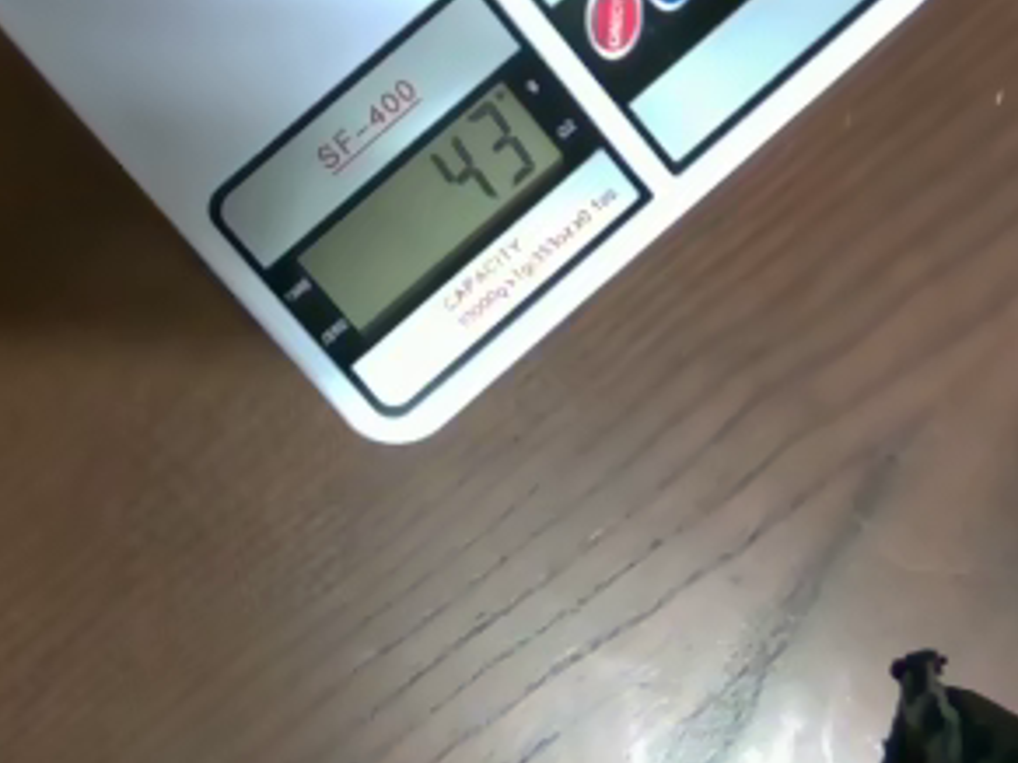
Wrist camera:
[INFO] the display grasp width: 1.9 cm
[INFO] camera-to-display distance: 21.7 cm
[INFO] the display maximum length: 5.1 cm
